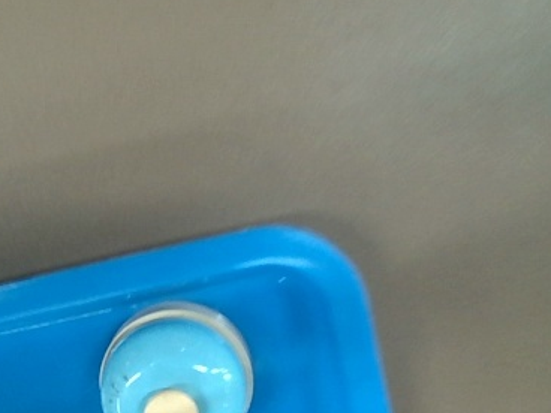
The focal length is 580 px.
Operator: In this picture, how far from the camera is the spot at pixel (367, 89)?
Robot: 24.7 cm
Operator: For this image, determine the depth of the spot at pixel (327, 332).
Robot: 23.6 cm
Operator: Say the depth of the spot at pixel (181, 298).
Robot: 24.2 cm
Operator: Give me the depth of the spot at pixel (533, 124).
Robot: 25.3 cm
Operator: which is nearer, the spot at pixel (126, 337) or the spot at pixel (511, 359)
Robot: the spot at pixel (126, 337)
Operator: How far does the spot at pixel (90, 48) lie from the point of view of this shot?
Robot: 23.7 cm
